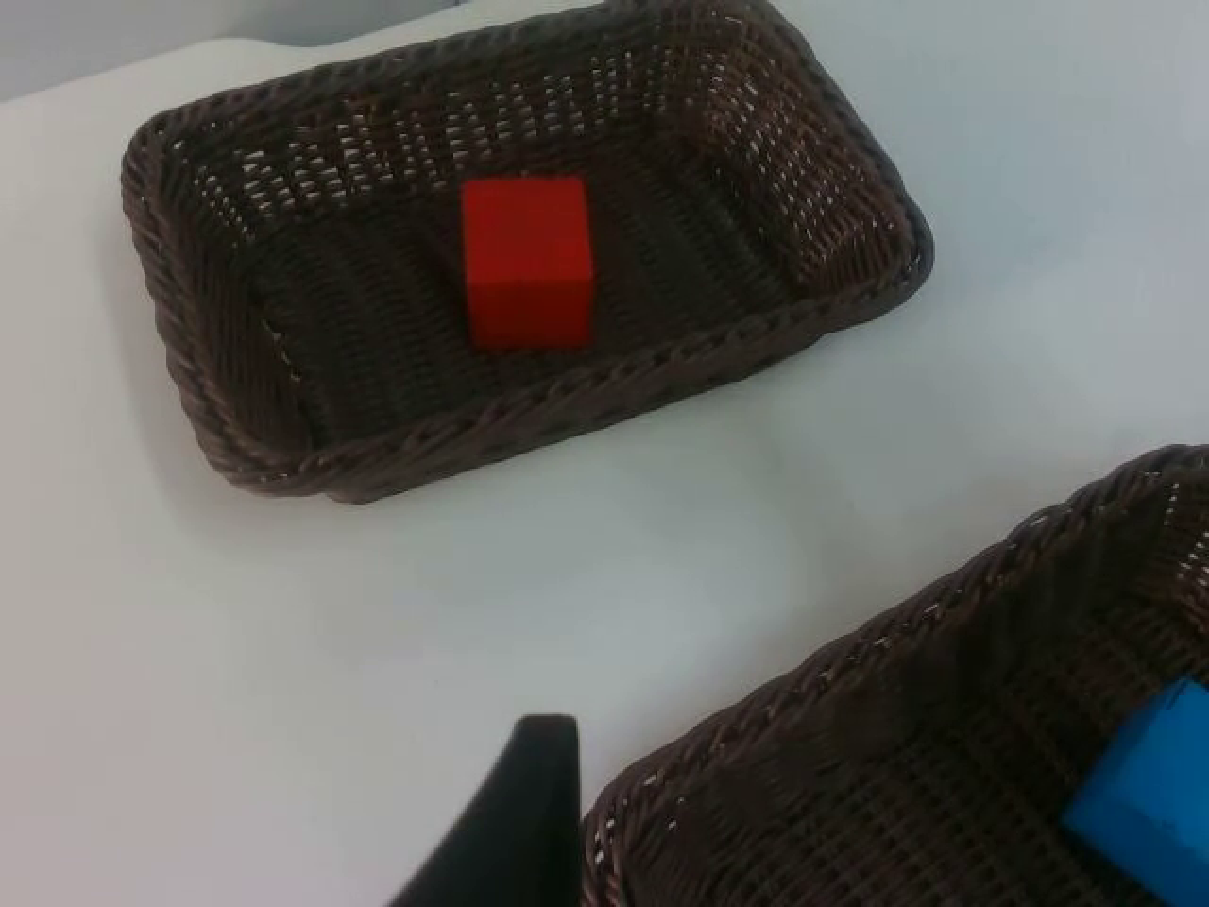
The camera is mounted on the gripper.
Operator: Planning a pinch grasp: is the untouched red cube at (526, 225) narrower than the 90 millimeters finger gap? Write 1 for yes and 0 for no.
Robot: 1
